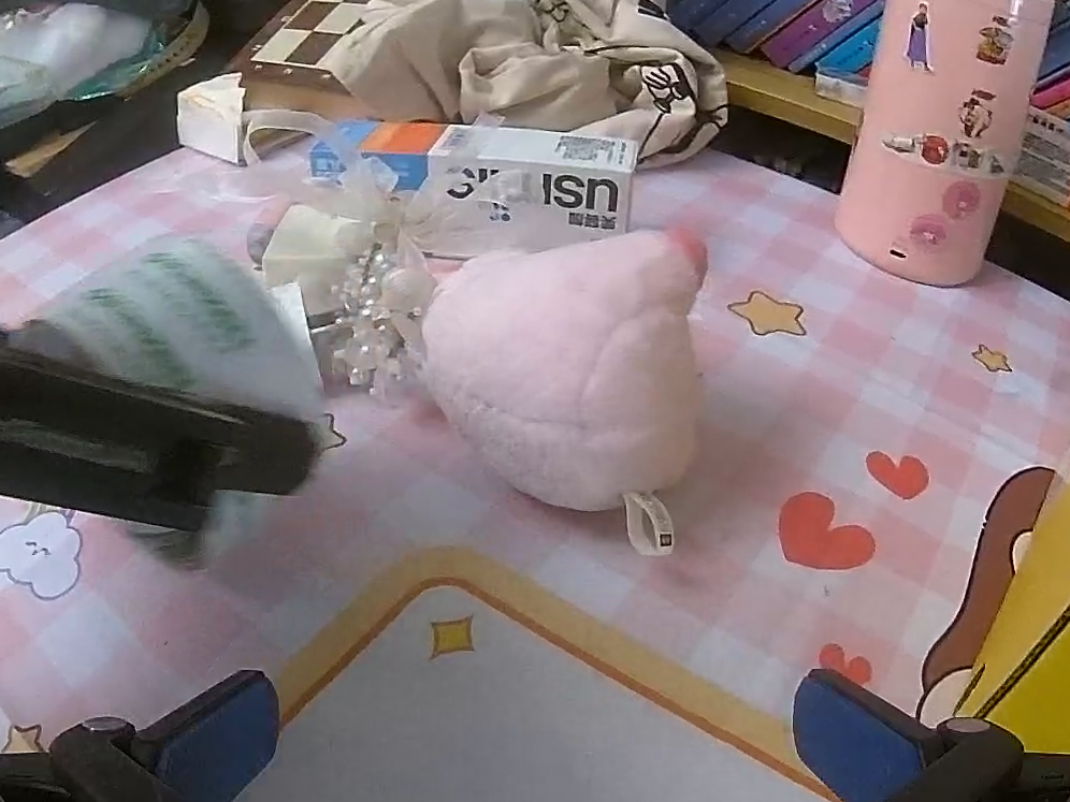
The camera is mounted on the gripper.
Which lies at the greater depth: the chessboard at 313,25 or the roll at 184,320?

the chessboard

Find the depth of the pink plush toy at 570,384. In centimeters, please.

20.9 centimeters

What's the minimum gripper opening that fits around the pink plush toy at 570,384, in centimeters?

8.5 centimeters

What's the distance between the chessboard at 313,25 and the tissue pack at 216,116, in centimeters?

9.5 centimeters

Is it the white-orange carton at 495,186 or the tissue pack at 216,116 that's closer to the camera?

the white-orange carton

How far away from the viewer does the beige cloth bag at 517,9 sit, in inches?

15.8 inches

